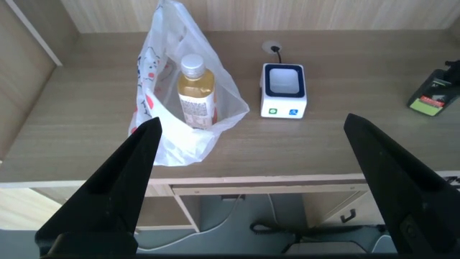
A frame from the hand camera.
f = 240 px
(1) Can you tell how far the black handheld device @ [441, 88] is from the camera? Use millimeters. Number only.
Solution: 487
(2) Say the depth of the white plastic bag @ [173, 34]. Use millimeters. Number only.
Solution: 575
